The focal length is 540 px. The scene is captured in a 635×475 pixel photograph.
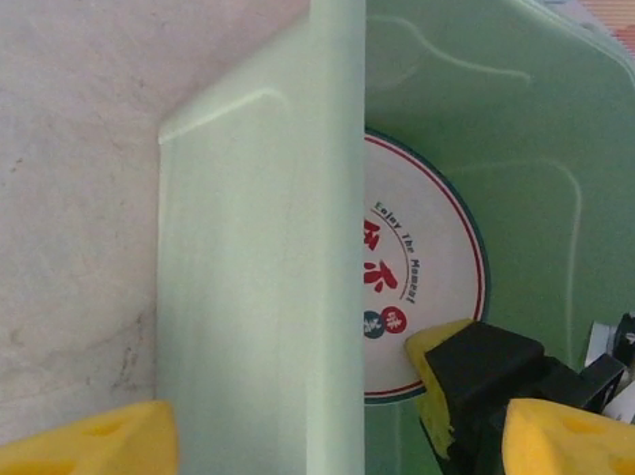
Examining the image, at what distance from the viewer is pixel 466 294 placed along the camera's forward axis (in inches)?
11.86

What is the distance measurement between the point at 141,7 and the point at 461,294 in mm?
251

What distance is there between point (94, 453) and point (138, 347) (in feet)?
0.807

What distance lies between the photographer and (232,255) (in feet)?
0.731

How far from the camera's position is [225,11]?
1.154ft

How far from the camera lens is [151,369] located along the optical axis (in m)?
0.309

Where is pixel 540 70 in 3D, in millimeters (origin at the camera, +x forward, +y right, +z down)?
(292, 125, -94)

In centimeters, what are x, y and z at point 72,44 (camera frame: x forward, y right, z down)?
(29.1, -13.3, -10.5)

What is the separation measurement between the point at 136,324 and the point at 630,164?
11.91 inches

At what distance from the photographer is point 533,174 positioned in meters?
0.354

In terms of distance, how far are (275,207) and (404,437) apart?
0.302 metres

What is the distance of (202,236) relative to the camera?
255 millimetres

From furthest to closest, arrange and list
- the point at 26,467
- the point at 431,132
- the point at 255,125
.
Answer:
the point at 431,132
the point at 255,125
the point at 26,467

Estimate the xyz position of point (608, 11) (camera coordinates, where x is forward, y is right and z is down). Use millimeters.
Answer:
(535, 301, -234)

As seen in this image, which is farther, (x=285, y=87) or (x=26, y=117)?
(x=26, y=117)

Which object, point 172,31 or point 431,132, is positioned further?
point 431,132

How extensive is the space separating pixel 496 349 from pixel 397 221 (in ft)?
0.280

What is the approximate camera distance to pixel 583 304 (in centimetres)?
32.8

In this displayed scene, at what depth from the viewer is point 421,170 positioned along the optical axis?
303 mm

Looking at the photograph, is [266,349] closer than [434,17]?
Yes

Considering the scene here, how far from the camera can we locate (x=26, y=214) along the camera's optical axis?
0.897ft

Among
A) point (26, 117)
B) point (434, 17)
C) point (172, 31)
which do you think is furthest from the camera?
point (172, 31)

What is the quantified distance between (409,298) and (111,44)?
0.725ft
